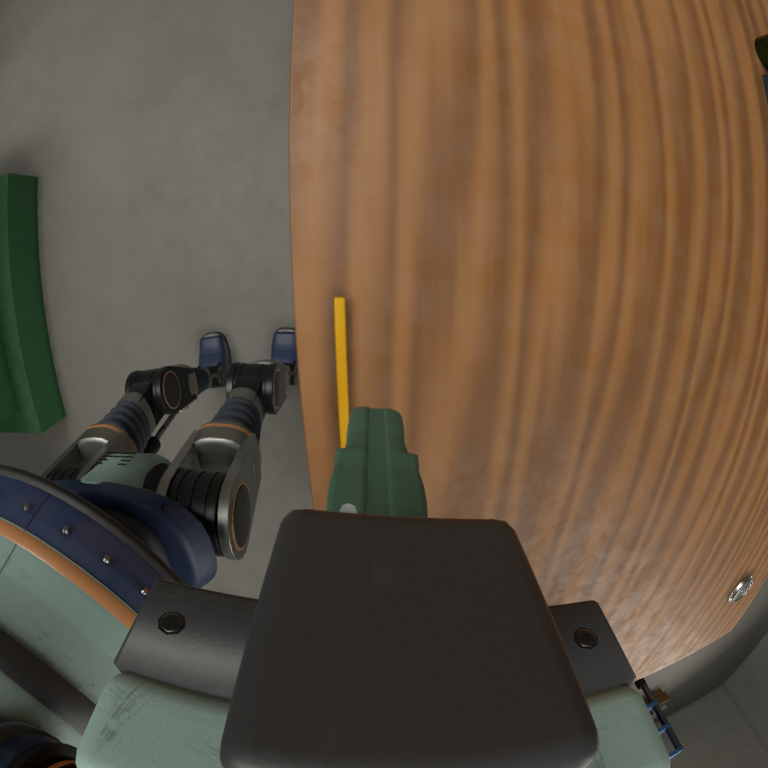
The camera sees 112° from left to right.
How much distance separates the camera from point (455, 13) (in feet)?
0.854

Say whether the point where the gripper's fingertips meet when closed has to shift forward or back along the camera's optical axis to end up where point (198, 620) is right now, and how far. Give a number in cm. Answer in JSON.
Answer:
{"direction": "back", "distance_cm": 11.9}

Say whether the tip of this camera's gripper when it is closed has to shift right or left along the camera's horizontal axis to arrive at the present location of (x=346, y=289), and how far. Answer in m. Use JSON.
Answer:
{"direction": "left", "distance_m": 0.030}

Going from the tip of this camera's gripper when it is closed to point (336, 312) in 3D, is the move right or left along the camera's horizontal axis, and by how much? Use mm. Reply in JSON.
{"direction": "left", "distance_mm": 38}

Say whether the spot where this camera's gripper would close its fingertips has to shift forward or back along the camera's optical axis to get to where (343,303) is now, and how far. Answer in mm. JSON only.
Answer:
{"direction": "forward", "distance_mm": 172}

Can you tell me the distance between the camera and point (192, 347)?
124.6cm

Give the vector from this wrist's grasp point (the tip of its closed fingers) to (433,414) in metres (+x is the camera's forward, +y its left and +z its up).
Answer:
(0.224, -0.054, -0.013)

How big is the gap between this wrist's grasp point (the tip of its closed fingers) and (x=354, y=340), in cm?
20.4

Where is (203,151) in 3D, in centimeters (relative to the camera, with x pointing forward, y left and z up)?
(103.8, 59.1, 76.1)

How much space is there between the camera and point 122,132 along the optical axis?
0.970 m

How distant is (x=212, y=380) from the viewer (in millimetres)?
1139

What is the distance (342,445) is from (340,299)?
14.2 centimetres

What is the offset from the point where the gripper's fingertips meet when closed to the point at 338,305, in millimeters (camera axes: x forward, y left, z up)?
(172, 36, 87)

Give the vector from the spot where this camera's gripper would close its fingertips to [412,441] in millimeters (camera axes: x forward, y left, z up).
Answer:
(231, -33, -41)

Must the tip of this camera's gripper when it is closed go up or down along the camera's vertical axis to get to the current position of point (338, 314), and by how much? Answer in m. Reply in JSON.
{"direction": "up", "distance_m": 0.079}

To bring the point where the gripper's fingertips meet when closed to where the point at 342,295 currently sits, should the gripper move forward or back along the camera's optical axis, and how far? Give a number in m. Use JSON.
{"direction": "forward", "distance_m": 0.180}

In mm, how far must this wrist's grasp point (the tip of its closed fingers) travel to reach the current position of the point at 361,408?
12

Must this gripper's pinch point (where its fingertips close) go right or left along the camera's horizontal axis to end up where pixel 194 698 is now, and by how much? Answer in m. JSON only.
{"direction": "left", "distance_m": 0.021}
